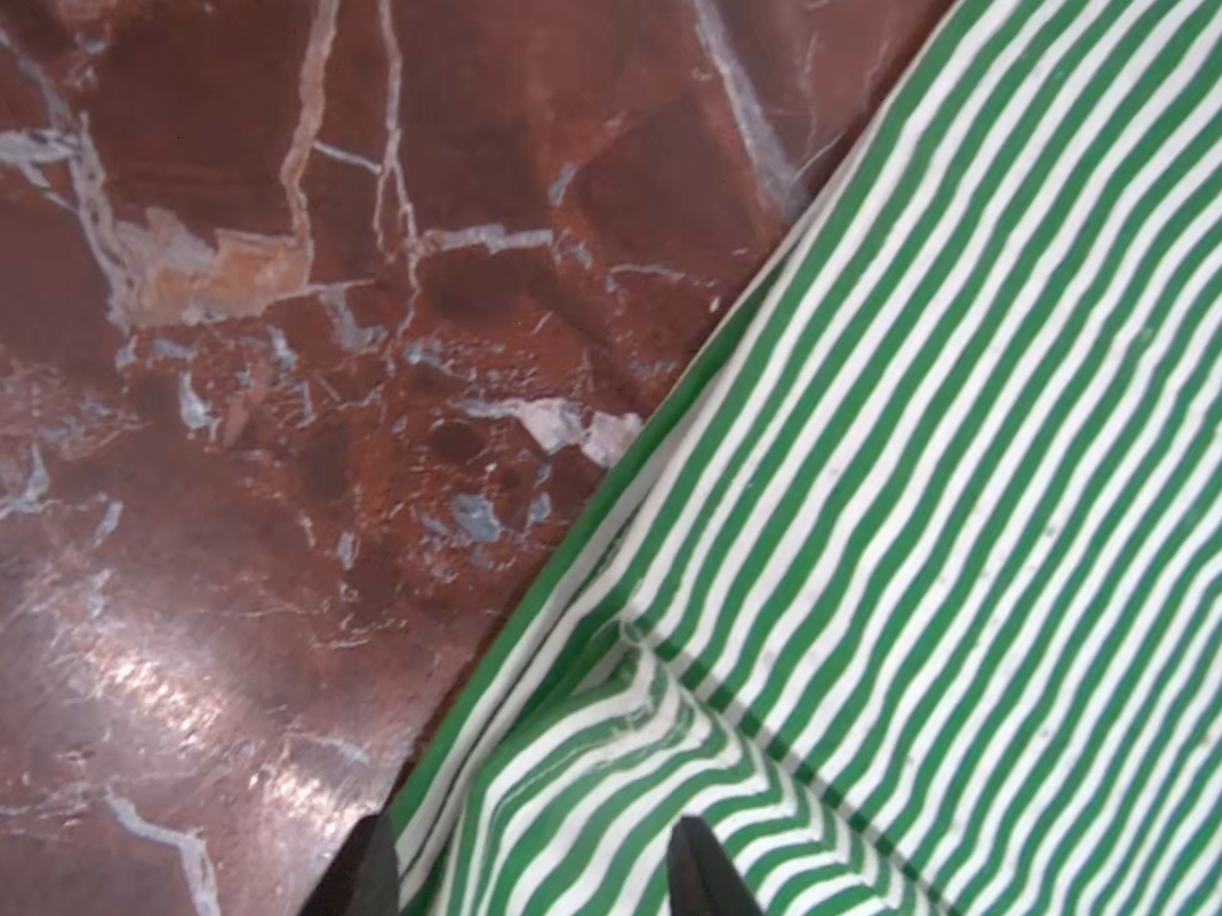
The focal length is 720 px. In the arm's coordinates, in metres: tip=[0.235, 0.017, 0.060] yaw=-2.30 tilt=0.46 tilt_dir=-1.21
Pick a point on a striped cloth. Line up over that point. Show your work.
Striped cloth: pixel (1052, 591)
Where the gripper would land: (475, 703)
Offset right in the image ~ 0.139 m
Offset up in the image ~ 0.014 m
Image right, in the arm's axes = (cos(yaw), sin(yaw)) = (cos(-2.30), sin(-2.30)) = (-0.666, -0.746)
Image up, in the arm's axes = (-sin(yaw), cos(yaw)) = (0.746, -0.666)
Move = offset right * image right + offset up * image up = 0.139 * (-0.666, -0.746) + 0.014 * (0.746, -0.666) = (-0.082, -0.113) m
Goal = tip + move = (0.235, 0.017) + (-0.082, -0.113) = (0.153, -0.096) m
Length of the move = sqrt((-0.082)**2 + (-0.113)**2) = 0.140 m
Lined up to begin with (within 0.02 m)? 0.140 >= 0.02, so no
